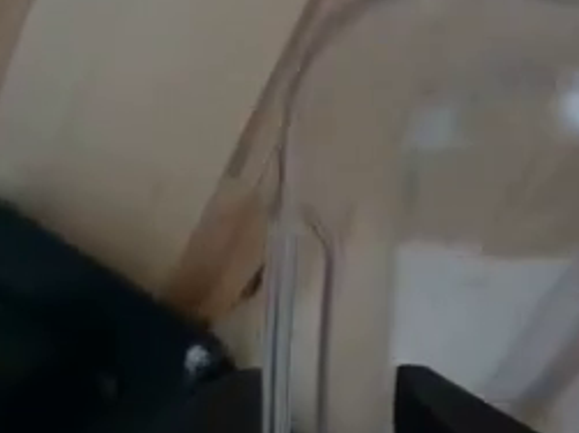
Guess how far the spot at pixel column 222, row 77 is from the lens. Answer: 252 mm.
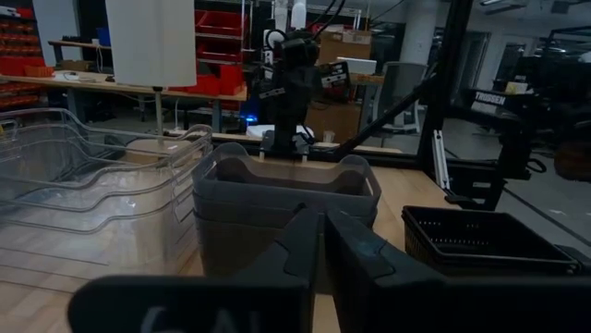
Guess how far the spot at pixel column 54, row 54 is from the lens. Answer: 4342 mm.
